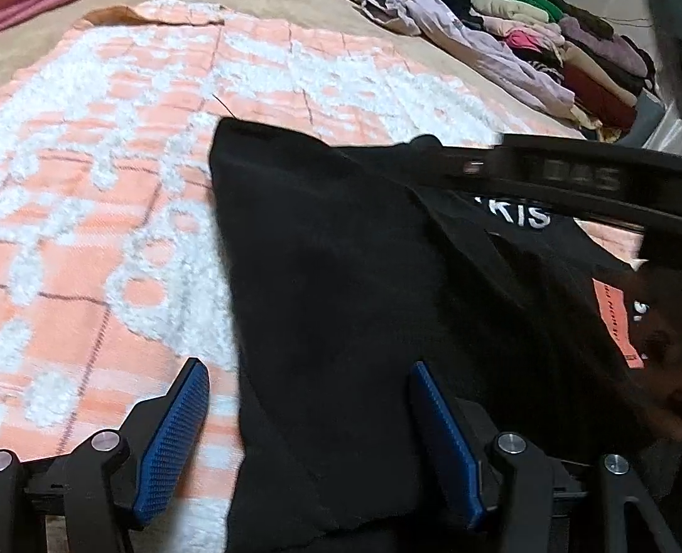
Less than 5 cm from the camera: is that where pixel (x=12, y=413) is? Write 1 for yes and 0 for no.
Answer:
0
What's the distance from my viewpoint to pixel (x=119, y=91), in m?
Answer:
approximately 0.200 m
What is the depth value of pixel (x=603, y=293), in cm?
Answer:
approximately 23.7 cm
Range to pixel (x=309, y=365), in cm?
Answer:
approximately 11.1 cm
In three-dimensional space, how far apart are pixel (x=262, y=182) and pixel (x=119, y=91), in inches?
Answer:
approximately 5.9 in
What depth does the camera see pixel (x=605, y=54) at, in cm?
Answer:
approximately 126.5 cm
